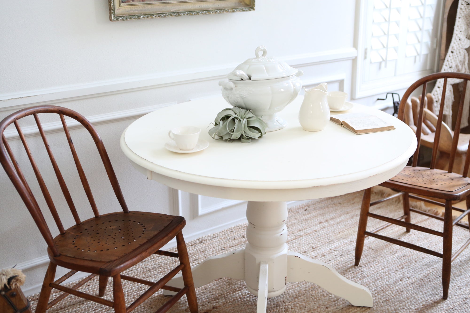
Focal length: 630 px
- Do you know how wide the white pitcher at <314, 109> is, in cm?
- I'd say 10.7 centimeters.
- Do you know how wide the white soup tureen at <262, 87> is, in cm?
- I'd say 28.4 centimeters.
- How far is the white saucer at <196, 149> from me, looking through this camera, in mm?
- Around 2143 millimeters.
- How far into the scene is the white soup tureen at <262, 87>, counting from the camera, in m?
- The camera is 2.237 meters from the white soup tureen at <262, 87>.
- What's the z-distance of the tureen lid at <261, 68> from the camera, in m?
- Looks like 2.250 meters.
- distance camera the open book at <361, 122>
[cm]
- Approximately 237.6 centimeters.
